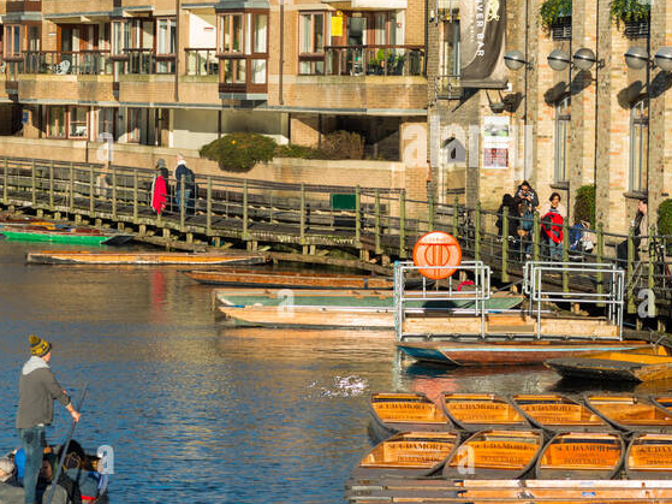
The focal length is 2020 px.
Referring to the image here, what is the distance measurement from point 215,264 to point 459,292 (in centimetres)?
1417

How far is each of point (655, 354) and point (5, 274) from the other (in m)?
22.3

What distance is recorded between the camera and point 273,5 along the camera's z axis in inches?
2642

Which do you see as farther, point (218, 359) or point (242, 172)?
point (242, 172)

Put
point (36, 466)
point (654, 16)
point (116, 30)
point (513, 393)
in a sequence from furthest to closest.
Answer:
point (116, 30) → point (654, 16) → point (513, 393) → point (36, 466)

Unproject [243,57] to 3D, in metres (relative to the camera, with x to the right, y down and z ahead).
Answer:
(-3.07, -6.47, 67.34)

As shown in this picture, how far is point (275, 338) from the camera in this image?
41343 millimetres

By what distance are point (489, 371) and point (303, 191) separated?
63.9 feet

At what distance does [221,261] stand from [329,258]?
348cm

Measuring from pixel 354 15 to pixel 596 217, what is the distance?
19.0 metres

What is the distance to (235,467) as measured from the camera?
27.7 meters

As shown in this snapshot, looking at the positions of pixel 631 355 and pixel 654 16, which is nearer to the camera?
pixel 631 355

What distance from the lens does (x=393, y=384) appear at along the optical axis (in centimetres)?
3538

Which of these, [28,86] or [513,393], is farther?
[28,86]

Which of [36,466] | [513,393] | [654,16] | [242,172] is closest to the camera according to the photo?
[36,466]

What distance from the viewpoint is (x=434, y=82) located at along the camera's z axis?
195 ft

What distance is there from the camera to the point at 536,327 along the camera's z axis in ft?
125

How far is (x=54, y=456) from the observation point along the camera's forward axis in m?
23.9

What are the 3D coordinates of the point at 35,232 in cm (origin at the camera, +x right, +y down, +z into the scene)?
(-908, -59, 6197)

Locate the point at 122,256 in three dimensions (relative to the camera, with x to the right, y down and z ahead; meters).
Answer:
(-5.89, 0.13, 56.36)

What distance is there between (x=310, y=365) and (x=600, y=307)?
23.2 feet

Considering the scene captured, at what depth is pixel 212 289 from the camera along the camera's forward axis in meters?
50.2

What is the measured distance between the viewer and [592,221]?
158ft
